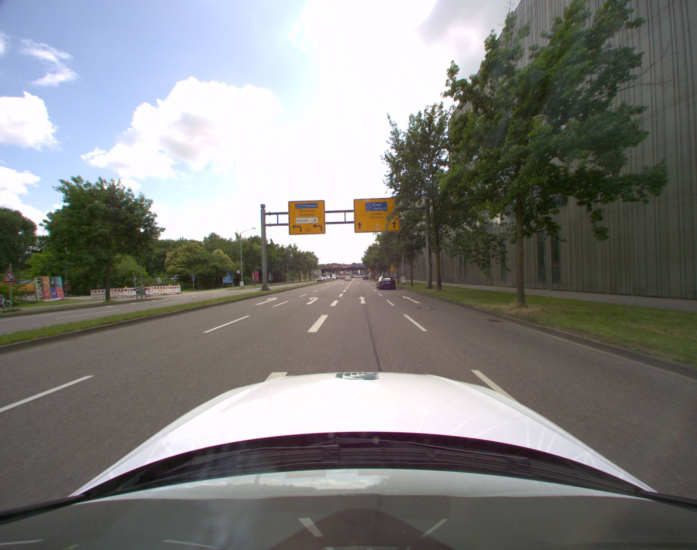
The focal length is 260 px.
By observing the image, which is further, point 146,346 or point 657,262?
point 657,262

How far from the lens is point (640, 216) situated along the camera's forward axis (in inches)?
474

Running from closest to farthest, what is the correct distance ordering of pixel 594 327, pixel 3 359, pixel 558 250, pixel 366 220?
pixel 3 359
pixel 594 327
pixel 558 250
pixel 366 220

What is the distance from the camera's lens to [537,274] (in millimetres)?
18962

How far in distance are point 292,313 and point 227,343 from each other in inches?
179

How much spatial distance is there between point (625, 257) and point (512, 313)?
9.34m

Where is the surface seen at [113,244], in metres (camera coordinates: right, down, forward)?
(-18.98, -2.26, 20.66)

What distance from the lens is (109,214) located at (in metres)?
22.0

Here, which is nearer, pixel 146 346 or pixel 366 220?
pixel 146 346

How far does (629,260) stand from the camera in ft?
41.0

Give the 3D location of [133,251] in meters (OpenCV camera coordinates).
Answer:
(-19.28, -1.92, 22.86)

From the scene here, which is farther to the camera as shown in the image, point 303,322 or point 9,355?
point 303,322

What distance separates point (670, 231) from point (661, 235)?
0.44 m

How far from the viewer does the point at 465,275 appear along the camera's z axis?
31339 mm

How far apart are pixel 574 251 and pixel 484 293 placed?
5676 millimetres

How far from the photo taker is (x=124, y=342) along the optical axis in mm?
6119

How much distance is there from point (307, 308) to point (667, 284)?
15.4m

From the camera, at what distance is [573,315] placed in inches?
311

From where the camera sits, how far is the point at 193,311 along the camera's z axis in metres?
11.4

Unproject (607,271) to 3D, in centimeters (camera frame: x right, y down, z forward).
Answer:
(1335, -10, 1369)

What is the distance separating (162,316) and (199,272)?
40714 mm

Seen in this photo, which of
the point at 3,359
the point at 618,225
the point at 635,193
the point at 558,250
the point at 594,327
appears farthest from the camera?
the point at 558,250

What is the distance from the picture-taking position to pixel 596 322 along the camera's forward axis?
6957 mm
